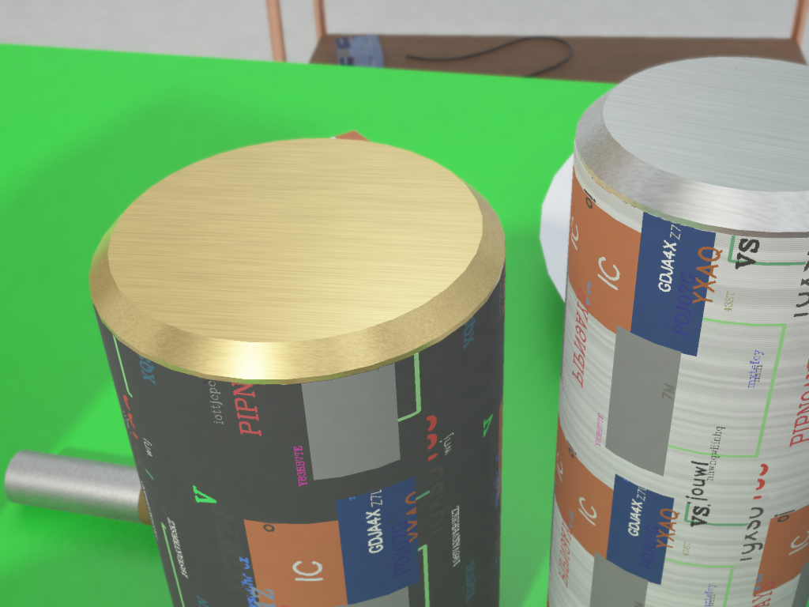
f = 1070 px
The battery at (77, 486) appears at a camera distance of 277 millimetres.
As far as I can tell, the can at (313, 376) is 163 millimetres from the camera.
The surface at (258, 520) has a depth from the camera of 183 millimetres.
The surface at (132, 228) appears at a camera distance of 192 millimetres.
In camera coordinates, the surface at (798, 380) has a depth of 163 millimetres.
The camera is separated from the surface at (223, 348) by 165 millimetres.
